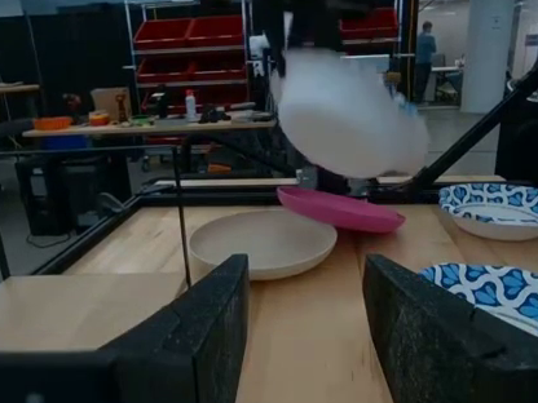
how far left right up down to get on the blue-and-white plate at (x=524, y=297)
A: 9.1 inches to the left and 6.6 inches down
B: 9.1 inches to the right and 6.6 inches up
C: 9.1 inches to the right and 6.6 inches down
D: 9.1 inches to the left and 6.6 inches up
C

